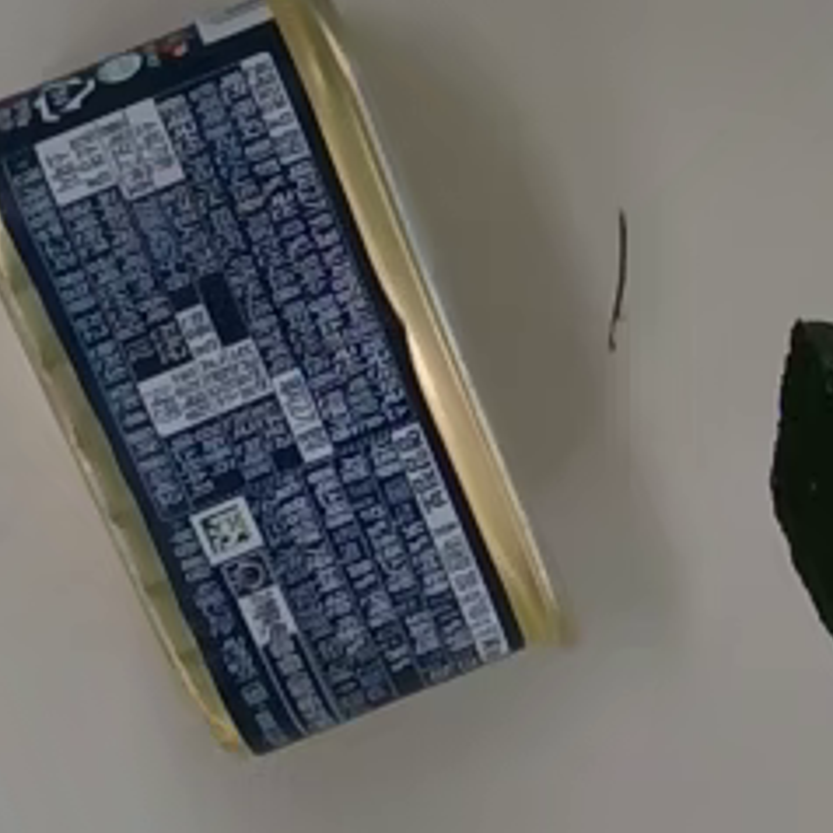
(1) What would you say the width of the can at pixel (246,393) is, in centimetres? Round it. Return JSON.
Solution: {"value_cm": 5}
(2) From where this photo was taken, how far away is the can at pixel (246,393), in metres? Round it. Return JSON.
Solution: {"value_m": 0.17}
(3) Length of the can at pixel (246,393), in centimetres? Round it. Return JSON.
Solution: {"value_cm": 9}
